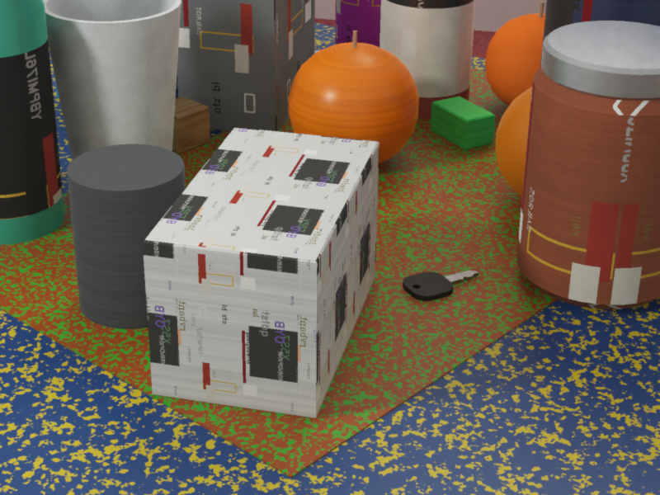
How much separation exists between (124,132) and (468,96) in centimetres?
26.6

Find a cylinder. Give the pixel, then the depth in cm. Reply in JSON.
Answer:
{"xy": [119, 225], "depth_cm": 57.0}

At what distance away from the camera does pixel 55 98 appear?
86.3 centimetres

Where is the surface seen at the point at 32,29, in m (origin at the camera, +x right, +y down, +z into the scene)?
(-0.149, -0.109, 0.631)

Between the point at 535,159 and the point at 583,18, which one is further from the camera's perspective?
the point at 583,18

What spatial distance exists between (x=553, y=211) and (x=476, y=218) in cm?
10.7

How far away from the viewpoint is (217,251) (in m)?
0.505

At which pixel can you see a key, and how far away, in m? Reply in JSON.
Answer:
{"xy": [434, 284], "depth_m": 0.631}

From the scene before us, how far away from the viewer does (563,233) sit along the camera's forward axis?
23.64 inches

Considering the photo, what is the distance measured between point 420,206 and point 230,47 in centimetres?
16.7

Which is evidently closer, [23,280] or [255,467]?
[255,467]

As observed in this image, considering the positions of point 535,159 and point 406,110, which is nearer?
point 535,159

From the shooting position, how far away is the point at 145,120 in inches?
27.09

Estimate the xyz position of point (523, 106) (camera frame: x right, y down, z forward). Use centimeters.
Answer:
(10.6, -7.7, 69.1)

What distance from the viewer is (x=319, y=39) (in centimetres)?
98.4

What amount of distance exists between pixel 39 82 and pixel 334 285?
21.0cm

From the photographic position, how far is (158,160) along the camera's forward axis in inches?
23.31

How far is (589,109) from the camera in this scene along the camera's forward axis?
56.8 cm

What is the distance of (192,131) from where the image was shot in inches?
30.70
